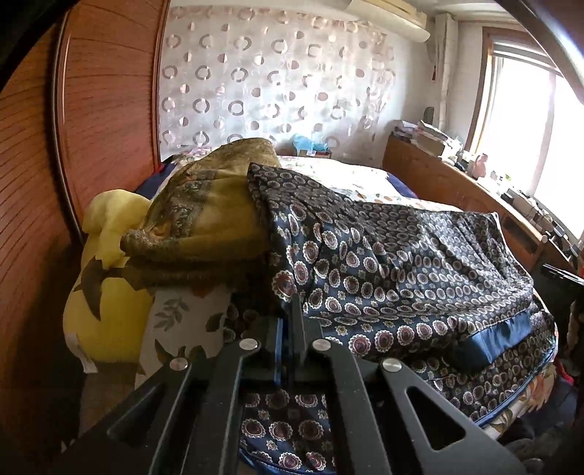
<question>In this photo, does the spot at pixel (311, 216) lie less than 10 cm from the point the shot was taken from?</question>
<answer>No</answer>
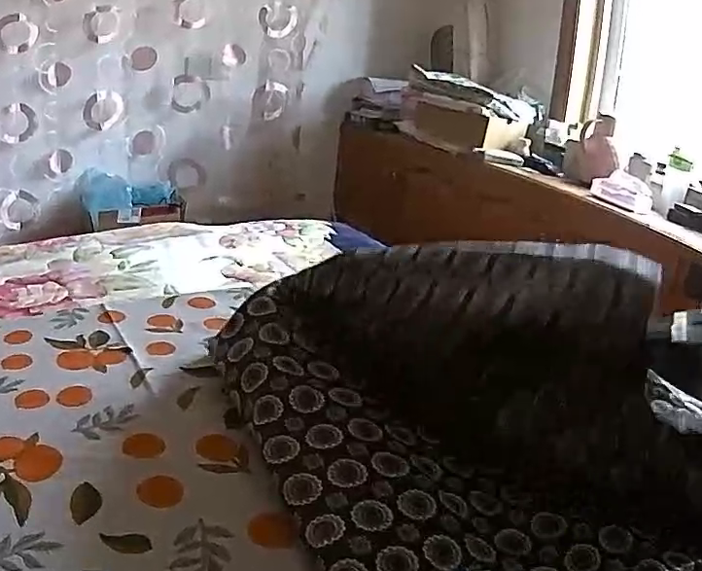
<question>In this photo, does the spot at pixel (354, 66) lie less than 200 cm from the point the shot was taken from?</question>
<answer>No</answer>
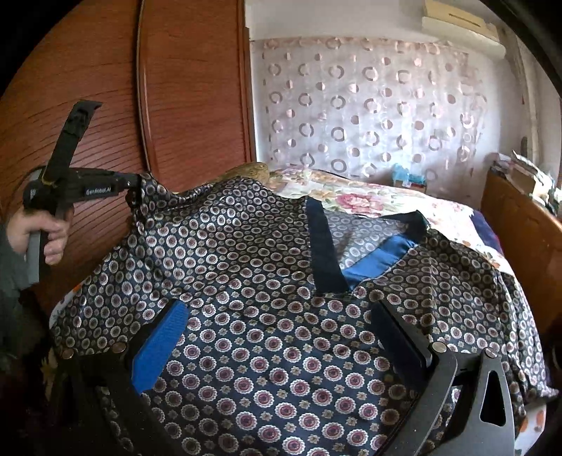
<question>In this photo, does the spot at pixel (333, 262) lie less than 15 cm from the point the shot was taken from?</question>
<answer>No</answer>
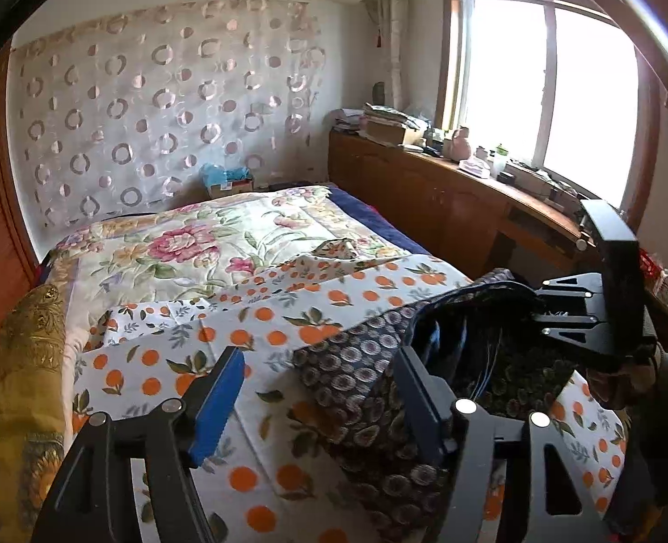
<question>In this photo, does the spot at pixel (320, 116) lie less than 290 cm from the point the shot was taken from?</question>
<answer>Yes</answer>
